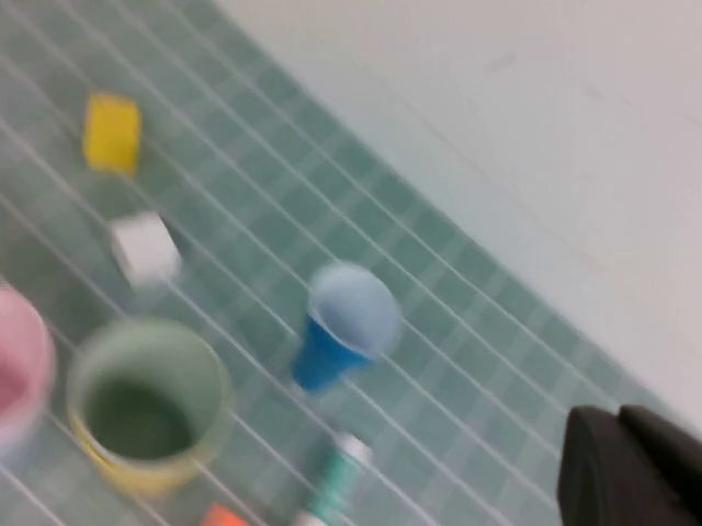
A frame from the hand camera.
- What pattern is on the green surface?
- a grid of pale lines
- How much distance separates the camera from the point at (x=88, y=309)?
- Estimated at 463 millimeters.
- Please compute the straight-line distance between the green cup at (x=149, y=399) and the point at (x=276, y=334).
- Looks like 111 millimeters.
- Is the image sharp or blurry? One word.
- Blurry
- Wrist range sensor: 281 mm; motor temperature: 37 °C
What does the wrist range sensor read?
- The wrist range sensor reads 281 mm.
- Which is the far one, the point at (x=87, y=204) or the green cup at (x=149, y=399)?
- It would be the point at (x=87, y=204).
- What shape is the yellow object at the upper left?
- roughly a rectangular block
